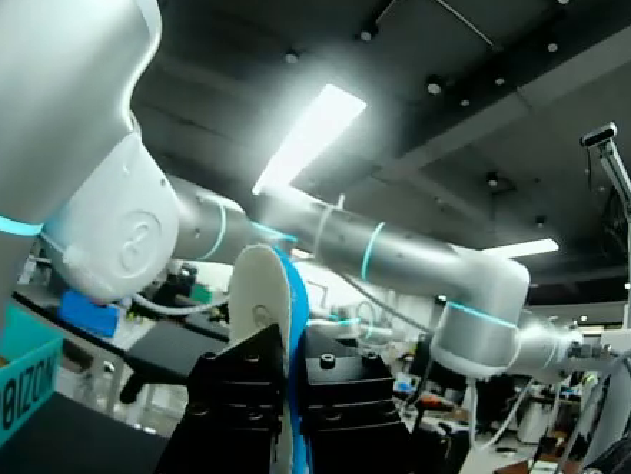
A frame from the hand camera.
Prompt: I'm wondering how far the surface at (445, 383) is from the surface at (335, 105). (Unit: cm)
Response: 198.2 cm

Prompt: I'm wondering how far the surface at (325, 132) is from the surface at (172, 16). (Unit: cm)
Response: 161.2 cm

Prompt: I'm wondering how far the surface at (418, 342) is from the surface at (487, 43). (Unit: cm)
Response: 217.2 cm

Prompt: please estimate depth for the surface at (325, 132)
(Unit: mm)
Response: 1895 mm

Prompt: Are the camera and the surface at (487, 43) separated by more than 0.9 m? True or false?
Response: true

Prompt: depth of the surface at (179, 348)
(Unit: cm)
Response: 159.3 cm

